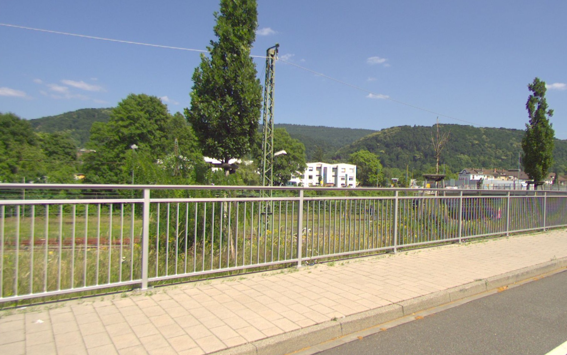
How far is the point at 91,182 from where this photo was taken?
14.7 ft

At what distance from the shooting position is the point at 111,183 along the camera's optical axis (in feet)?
15.2

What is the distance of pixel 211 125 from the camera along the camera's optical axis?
290 inches

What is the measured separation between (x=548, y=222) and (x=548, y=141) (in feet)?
15.9

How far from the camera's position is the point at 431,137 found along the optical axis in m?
12.0

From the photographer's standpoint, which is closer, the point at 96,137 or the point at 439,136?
the point at 439,136

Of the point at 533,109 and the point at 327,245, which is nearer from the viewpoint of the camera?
the point at 327,245

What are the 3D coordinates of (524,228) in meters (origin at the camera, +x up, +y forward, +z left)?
(-1.45, 10.52, -7.12)

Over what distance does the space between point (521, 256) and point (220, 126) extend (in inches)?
258

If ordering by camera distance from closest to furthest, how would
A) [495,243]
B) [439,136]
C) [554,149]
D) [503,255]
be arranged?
[503,255], [495,243], [439,136], [554,149]

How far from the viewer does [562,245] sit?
28.4ft

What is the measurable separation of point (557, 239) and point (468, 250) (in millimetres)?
3790

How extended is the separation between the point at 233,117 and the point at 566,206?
39.5ft

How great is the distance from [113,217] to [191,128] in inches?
121

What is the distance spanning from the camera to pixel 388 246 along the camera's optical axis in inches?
292

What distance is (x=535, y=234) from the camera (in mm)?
10533

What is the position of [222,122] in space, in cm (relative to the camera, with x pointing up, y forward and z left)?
(106, 759, 122)

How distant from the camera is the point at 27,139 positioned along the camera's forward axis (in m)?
76.4

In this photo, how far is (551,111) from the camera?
14.8 meters

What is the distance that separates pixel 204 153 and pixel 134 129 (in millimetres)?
76813

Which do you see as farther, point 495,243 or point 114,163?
point 114,163

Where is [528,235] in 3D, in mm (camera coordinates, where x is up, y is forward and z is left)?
(-1590, 10230, -7051)

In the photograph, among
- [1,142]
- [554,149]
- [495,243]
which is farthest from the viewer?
[1,142]
